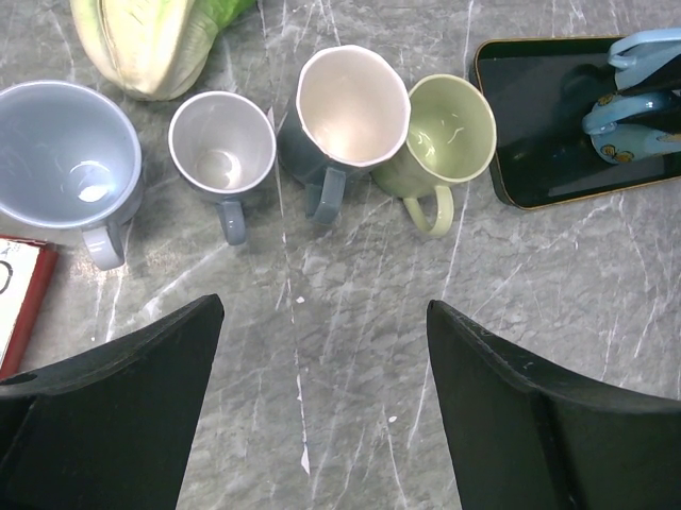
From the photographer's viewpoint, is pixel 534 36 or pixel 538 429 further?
pixel 534 36

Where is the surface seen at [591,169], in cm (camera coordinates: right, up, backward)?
(29.9, 10.5, -49.0)

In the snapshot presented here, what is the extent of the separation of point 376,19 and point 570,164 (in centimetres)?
27.4

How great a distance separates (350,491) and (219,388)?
0.152 meters

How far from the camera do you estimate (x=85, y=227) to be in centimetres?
24.1

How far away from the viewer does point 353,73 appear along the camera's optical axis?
11.60 inches

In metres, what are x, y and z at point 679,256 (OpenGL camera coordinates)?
(0.439, 0.001, -0.531)

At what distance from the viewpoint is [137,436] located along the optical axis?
91 millimetres

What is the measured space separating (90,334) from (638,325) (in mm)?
583

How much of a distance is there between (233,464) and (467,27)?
0.494 meters

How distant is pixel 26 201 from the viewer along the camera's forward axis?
0.778 feet

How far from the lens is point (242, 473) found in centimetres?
34.3

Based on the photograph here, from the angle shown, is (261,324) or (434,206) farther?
(434,206)

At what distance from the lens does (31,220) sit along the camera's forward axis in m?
0.227

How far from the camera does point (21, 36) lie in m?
0.316

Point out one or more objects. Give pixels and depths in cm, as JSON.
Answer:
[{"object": "mug", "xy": [615, 142], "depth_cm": 46.1}]

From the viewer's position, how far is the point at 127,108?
336mm

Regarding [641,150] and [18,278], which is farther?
[641,150]
